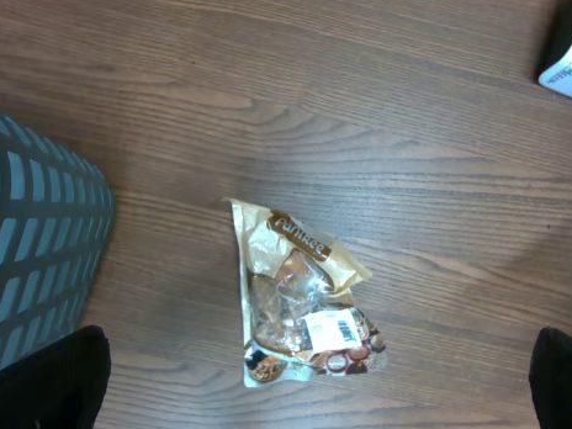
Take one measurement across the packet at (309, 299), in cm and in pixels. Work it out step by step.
Actual size ≈ 15.6 cm
Edges: (303, 224), (315, 375)
Size in the image = √((315 - 303)² + (375 - 224)²) = 151 px
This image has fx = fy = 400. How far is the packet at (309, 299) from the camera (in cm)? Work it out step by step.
Distance = focal length · actual size / size in the image = 400 · 15.6 / 151 = 41.3 cm
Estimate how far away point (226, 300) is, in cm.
42.1
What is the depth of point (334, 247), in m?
0.42
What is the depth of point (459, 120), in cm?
44.8
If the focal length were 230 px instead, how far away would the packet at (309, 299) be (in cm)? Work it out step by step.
Distance = focal length · actual size / size in the image = 230 · 15.6 / 151 = 23.8 cm
